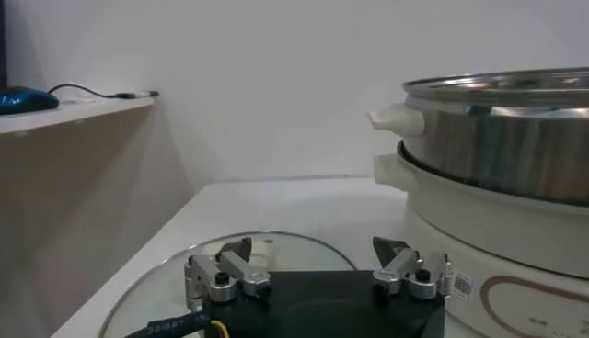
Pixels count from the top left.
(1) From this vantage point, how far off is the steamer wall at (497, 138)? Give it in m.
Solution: 0.213 m.
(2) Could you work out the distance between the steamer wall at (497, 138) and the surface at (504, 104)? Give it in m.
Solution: 0.024 m.
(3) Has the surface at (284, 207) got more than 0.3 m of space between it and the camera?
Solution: Yes.
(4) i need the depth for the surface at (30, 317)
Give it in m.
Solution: 0.963 m.
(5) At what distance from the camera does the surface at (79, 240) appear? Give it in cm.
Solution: 84.4 cm.
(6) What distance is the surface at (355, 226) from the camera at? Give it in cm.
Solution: 48.3 cm.
